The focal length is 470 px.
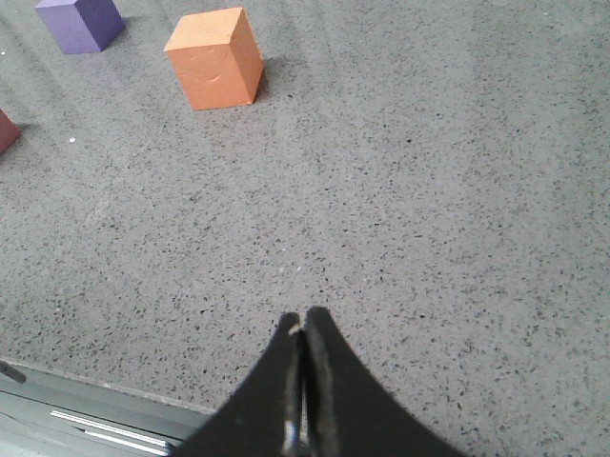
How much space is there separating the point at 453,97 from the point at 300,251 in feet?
0.59

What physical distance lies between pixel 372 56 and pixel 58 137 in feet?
1.02

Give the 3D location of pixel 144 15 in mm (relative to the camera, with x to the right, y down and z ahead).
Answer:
(-202, -259, 608)

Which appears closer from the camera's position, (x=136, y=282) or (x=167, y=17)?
(x=136, y=282)

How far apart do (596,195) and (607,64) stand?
13.8 cm

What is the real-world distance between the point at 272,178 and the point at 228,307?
11.0 cm

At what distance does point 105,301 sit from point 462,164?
0.26 meters

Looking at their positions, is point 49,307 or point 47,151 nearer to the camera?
point 49,307

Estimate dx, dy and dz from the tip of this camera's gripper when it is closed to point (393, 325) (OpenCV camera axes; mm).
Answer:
(47, 27, 141)

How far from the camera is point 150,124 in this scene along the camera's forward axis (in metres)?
0.44

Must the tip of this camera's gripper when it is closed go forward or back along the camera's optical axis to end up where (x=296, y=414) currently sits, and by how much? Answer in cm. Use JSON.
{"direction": "back", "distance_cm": 4.3}

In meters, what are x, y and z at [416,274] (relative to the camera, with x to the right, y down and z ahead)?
(0.067, 0.033, 0.275)

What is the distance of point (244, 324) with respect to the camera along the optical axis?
0.28 meters

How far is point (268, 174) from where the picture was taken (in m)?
0.36

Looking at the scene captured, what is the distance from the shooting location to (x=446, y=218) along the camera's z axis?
0.30 metres

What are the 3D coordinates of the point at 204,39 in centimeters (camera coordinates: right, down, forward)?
(-8.1, -14.8, 39.3)

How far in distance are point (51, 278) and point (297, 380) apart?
31.0cm

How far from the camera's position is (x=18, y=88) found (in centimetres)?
54.9

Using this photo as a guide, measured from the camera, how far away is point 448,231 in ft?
0.95

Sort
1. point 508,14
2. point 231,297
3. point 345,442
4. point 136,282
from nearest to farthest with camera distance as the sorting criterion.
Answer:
point 345,442, point 231,297, point 136,282, point 508,14

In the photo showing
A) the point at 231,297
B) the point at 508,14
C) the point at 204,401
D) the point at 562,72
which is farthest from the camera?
the point at 508,14

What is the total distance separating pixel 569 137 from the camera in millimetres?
317

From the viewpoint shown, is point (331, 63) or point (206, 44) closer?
point (206, 44)

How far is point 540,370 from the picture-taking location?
8.88 inches

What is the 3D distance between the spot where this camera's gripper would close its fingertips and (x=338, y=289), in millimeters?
165

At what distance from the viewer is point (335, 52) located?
1.482 feet

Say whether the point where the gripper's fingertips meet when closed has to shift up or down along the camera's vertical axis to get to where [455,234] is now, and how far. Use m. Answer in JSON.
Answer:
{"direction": "up", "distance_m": 0.021}
